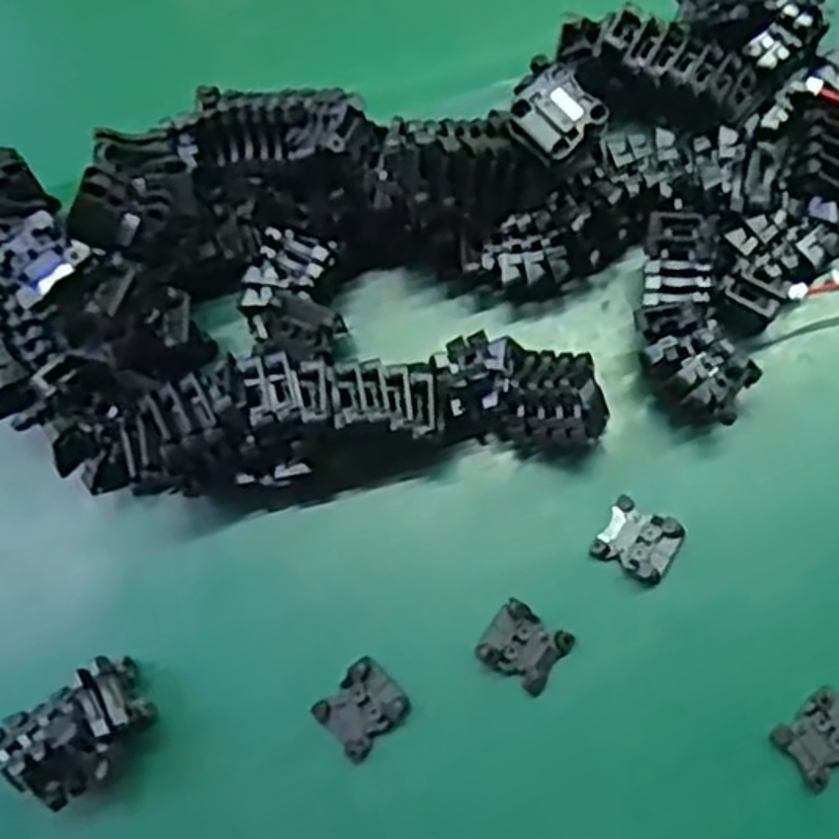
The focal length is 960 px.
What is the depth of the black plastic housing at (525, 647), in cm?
29.3
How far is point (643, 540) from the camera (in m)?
0.296
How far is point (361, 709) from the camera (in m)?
0.282
